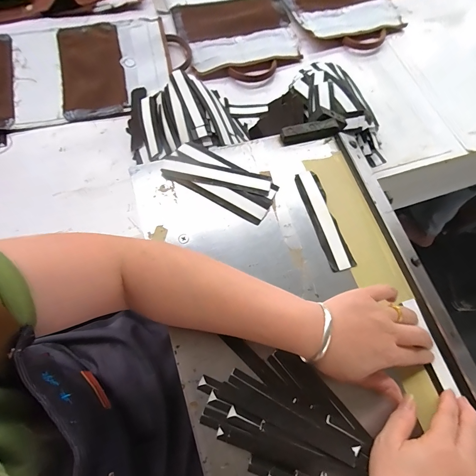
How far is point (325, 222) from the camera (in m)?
0.371
